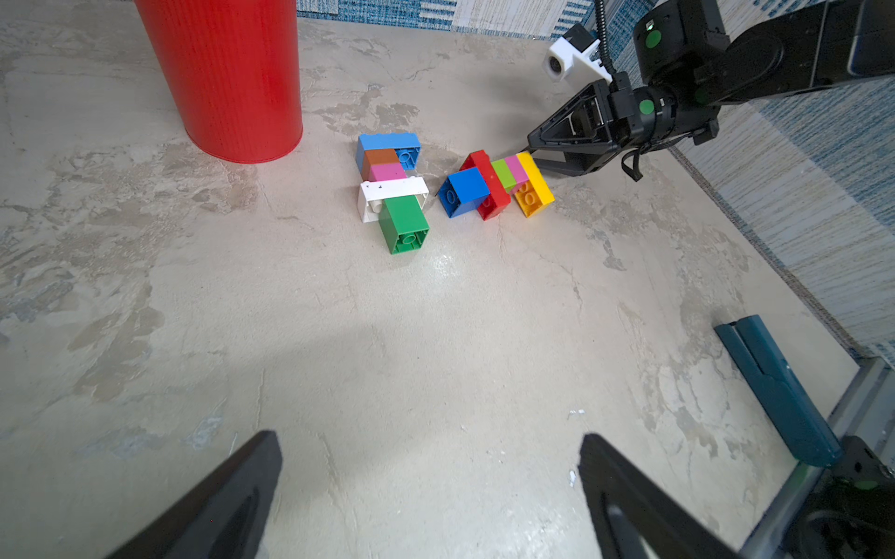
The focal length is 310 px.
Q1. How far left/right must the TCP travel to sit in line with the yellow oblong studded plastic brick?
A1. Right: 11.6cm.

